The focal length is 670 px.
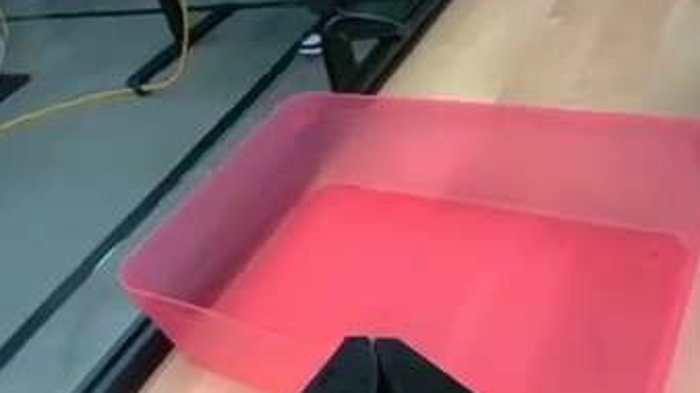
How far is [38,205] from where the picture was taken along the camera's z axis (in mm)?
2147

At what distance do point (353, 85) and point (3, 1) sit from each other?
4329 millimetres

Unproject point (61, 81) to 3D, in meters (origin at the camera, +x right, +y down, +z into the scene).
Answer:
(-1.296, -0.513, 2.961)

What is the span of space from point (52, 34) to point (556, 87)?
3.544m

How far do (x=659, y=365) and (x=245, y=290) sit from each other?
0.223 metres

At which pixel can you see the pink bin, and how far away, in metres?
[462,269], 0.376 metres

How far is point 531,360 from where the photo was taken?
316 mm

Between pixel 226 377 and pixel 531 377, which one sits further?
pixel 226 377

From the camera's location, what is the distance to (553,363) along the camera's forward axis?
313 mm

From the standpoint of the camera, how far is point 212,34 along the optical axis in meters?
2.997

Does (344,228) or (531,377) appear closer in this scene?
(531,377)

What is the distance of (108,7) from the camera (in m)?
3.582

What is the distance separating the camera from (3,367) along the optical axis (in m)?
1.562

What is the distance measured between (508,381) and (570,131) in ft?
0.452

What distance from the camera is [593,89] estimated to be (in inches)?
19.54

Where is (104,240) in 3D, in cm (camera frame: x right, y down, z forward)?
(-72.0, 13.1, 191.2)

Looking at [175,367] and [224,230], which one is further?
[224,230]

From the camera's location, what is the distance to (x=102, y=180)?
7.212 ft
